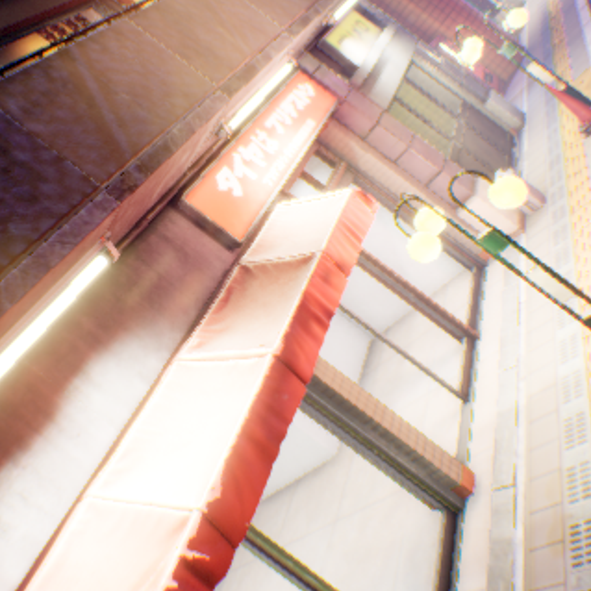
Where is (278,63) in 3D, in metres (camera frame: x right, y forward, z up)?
(-0.24, 7.06, 2.82)

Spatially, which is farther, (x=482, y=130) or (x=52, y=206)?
(x=482, y=130)

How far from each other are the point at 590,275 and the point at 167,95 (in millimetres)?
5065

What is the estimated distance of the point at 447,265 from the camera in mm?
10236

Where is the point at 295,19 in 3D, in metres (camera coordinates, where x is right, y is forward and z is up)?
(-0.04, 7.16, 3.41)

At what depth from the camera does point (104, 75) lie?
4.42m

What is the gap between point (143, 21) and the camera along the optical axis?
17.0 ft

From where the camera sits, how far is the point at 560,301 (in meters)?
5.74

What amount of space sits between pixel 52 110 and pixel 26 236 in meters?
1.20

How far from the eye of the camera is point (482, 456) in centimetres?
664

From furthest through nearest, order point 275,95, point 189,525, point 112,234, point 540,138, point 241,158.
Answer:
1. point 540,138
2. point 275,95
3. point 241,158
4. point 112,234
5. point 189,525

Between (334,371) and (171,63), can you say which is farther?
(334,371)

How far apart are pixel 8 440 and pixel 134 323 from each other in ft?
4.48

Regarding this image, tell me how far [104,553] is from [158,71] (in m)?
3.72

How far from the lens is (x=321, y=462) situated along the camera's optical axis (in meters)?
9.76

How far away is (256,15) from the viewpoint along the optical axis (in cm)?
658

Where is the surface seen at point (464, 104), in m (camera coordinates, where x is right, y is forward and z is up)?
(3.13, 11.93, 3.73)

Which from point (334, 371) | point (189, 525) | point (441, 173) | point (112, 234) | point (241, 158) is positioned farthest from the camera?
point (441, 173)

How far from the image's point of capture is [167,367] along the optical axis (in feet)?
15.1

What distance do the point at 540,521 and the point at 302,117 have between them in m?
5.27

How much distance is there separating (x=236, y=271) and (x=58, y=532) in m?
2.72

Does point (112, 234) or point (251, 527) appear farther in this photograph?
point (251, 527)

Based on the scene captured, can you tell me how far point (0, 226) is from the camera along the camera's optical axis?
10.2 ft
